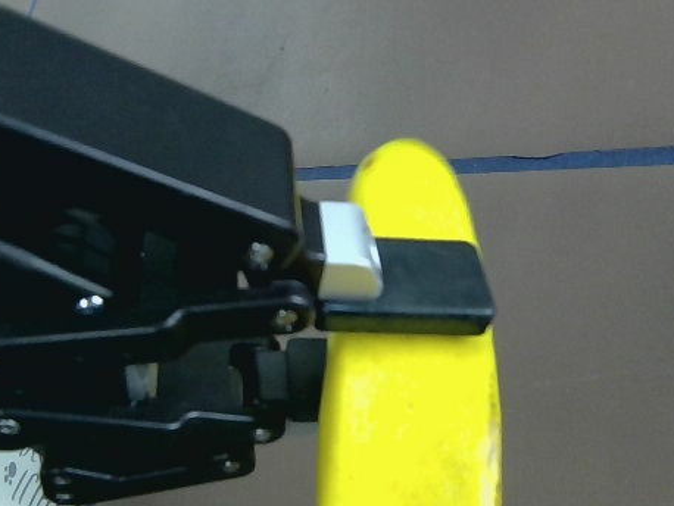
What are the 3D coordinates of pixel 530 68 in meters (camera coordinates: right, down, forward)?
(0.113, -0.108, 0.407)

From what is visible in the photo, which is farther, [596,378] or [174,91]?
[596,378]

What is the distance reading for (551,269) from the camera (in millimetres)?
360

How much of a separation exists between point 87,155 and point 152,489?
9.2 cm

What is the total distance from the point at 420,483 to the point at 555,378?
9.20 inches

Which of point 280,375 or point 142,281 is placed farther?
point 280,375

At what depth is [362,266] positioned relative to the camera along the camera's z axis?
0.134 m

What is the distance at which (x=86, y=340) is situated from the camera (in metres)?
0.129

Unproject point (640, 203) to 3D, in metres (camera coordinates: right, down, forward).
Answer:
(0.150, -0.024, 0.344)

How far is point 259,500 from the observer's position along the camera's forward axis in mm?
418

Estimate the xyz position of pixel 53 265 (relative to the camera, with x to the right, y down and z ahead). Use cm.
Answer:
(-5.2, 0.2, 12.3)

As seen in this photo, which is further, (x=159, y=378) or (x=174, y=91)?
(x=159, y=378)

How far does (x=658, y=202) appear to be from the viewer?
0.340 meters

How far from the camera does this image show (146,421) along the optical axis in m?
0.148

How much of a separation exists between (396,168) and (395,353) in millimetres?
51

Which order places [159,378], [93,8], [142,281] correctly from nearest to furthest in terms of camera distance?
[142,281]
[159,378]
[93,8]

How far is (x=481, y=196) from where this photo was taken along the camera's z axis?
39.8cm

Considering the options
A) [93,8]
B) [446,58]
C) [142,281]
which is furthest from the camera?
[93,8]

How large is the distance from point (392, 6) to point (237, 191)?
0.405m

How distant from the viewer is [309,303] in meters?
0.133

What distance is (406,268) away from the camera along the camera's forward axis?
0.145 metres

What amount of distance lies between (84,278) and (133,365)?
23 mm

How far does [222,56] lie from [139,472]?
48.9cm
